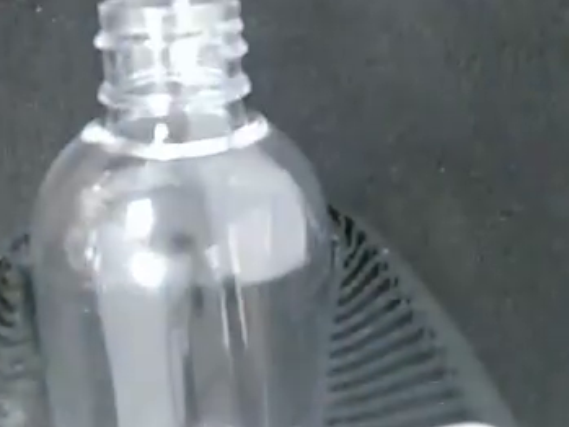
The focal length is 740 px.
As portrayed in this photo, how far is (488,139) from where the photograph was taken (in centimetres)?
17.2

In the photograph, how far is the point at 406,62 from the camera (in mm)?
170

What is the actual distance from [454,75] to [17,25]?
0.099 metres

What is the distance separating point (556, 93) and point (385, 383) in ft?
0.347

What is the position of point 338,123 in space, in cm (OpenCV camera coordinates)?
(1.2, -2.0, 16.6)

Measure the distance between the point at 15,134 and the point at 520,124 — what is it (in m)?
0.113

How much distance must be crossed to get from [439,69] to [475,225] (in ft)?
0.119

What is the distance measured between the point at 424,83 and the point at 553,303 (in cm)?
5.6

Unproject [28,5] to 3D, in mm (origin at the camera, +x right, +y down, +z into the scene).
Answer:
(-56, -45, 156)

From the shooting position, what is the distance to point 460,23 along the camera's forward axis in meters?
0.173

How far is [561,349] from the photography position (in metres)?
0.172

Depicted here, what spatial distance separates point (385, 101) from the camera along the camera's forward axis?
0.169 meters

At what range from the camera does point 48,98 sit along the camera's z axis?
0.510 ft

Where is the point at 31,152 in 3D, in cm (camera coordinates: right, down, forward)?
(-5.4, -1.3, 15.4)

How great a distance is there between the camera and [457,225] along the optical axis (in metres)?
0.169

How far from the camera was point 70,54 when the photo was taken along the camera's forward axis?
0.515 ft

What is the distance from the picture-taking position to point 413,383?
0.096 metres
